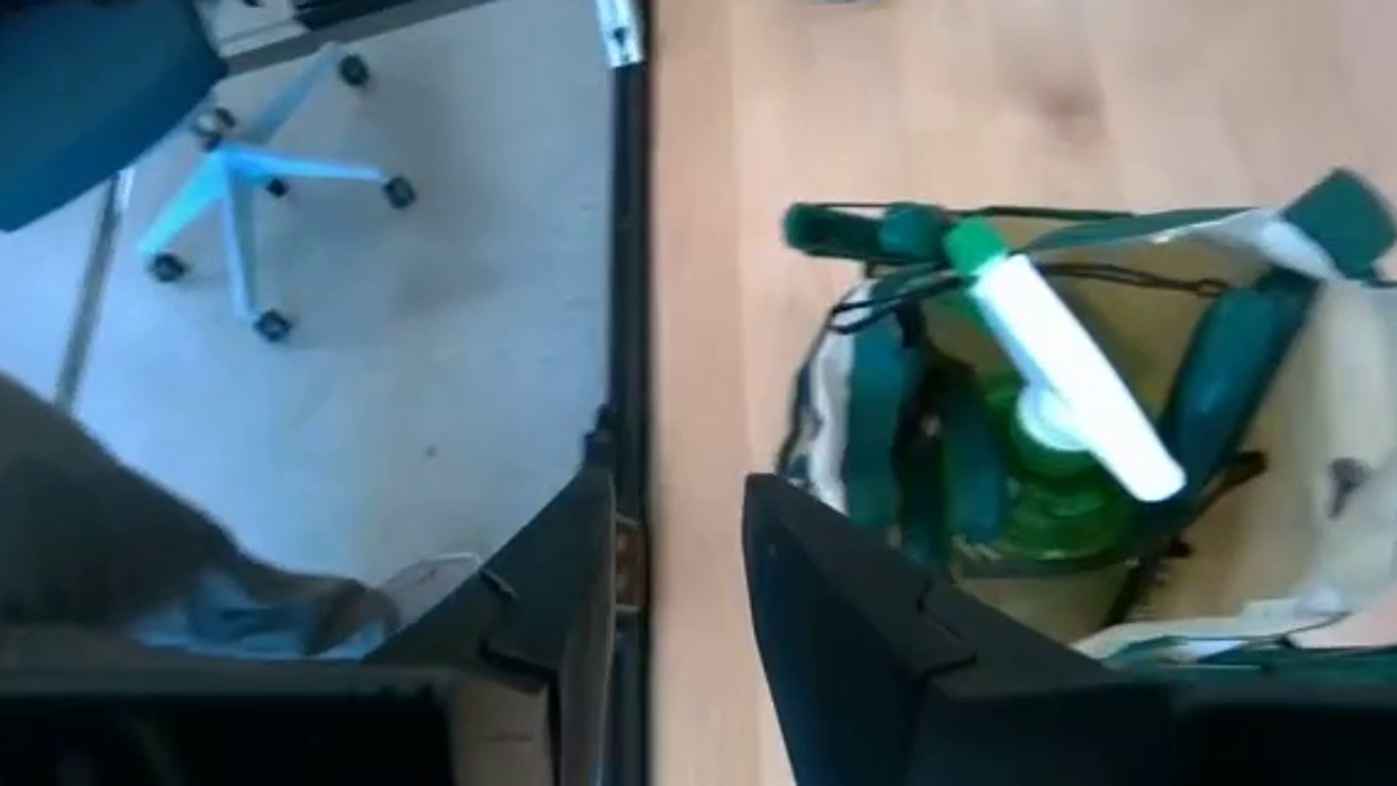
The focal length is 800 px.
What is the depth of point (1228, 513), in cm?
32.0
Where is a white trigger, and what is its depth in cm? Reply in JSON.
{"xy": [1053, 390], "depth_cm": 24.2}
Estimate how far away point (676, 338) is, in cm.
44.0
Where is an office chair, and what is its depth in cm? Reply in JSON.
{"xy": [126, 107], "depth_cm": 122.4}
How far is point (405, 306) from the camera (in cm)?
157.0
